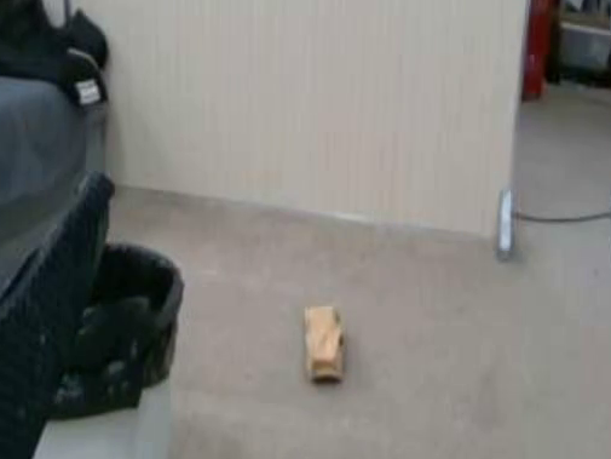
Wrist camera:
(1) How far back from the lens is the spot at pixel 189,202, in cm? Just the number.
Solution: 173.6
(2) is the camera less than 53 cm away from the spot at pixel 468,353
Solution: No.
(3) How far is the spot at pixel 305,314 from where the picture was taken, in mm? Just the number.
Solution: 1170
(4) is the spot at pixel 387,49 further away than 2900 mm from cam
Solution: No.
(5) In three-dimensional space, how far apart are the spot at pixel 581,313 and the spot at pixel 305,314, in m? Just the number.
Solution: 0.619
